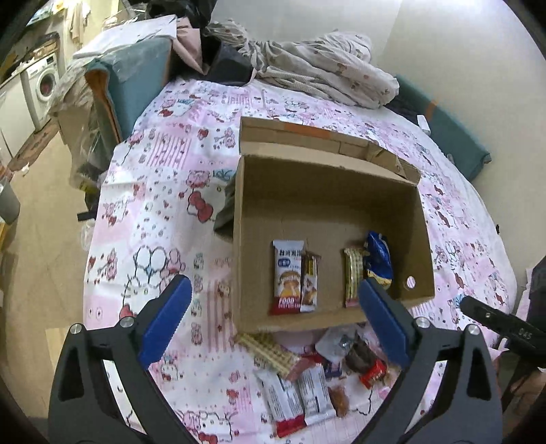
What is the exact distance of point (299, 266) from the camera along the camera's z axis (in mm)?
284

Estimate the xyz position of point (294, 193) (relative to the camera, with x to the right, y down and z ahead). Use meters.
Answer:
(0.029, -0.037, 0.307)

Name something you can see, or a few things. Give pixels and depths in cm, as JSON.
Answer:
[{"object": "cardboard box", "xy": [328, 205], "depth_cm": 34.5}]

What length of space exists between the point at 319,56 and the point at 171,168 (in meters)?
0.855

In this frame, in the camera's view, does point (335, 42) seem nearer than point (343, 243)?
No

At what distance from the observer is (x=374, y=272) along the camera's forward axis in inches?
11.62

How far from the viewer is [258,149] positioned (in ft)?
0.842

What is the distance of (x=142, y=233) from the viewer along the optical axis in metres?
0.279

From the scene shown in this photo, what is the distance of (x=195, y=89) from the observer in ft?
1.974

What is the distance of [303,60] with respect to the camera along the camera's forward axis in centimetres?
76.9

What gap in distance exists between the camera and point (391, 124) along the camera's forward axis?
33.58 inches

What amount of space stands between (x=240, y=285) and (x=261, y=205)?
0.524ft

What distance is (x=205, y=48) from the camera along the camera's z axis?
652mm

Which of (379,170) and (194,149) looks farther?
(194,149)

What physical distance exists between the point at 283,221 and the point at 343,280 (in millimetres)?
131

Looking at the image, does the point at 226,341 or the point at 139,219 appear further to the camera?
the point at 139,219

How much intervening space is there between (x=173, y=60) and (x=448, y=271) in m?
1.126

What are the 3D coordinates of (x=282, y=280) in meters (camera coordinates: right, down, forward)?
(0.010, 0.082, 0.272)
